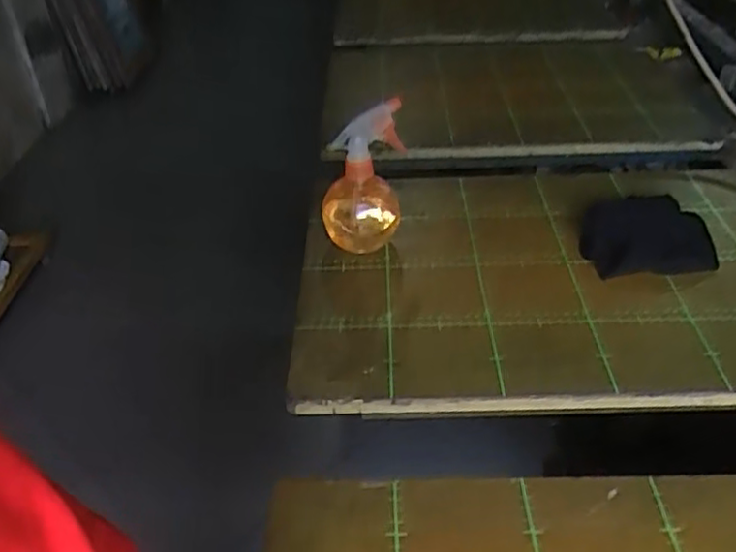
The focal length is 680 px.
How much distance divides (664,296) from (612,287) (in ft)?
0.171

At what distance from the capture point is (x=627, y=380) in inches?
23.97

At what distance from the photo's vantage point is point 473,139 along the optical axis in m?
1.002

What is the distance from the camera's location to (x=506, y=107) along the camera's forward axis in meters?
1.034

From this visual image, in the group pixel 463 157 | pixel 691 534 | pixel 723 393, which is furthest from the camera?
pixel 463 157

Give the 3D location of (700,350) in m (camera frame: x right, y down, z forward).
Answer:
(0.312, 0.070, 0.639)

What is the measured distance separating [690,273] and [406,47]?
85.1 cm

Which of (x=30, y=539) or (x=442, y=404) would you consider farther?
(x=442, y=404)

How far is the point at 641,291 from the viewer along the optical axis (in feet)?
2.335

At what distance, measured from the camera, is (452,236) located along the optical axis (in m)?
0.822

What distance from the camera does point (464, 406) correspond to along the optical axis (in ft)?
2.039

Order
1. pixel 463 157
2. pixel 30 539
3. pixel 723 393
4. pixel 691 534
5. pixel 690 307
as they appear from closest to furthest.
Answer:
pixel 30 539
pixel 691 534
pixel 723 393
pixel 690 307
pixel 463 157

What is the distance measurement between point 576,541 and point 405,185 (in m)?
0.526

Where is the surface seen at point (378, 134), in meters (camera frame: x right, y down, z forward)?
(0.011, -0.148, 0.709)

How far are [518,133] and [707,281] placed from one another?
1.262 ft

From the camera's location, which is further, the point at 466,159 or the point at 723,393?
the point at 466,159

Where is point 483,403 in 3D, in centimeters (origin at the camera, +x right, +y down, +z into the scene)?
(10.5, 11.6, 61.8)

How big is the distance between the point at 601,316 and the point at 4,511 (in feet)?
1.879

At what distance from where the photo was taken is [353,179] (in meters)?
0.726

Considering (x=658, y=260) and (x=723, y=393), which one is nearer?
(x=723, y=393)

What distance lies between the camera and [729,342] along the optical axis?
649 millimetres

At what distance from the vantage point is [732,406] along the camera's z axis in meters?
0.615

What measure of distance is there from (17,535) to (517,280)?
23.51 inches
